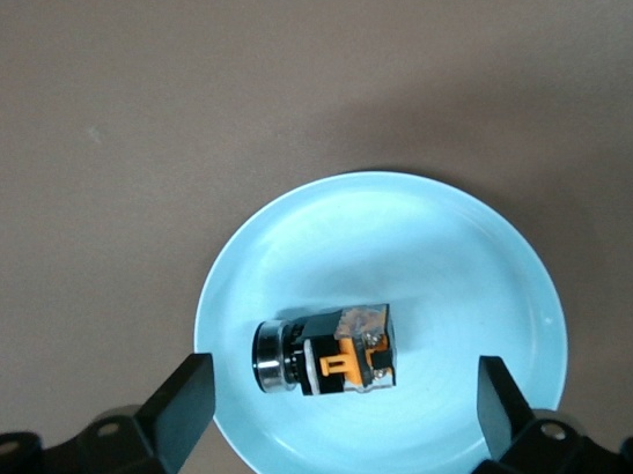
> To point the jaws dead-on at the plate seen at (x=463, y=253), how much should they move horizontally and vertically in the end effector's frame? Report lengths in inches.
right 2.2 inches and up 1.4 inches
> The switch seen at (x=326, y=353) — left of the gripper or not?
yes
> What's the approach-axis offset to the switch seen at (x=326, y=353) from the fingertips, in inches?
roughly 1.6 inches
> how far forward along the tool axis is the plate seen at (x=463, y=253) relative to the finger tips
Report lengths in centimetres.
roughly 6.4 centimetres
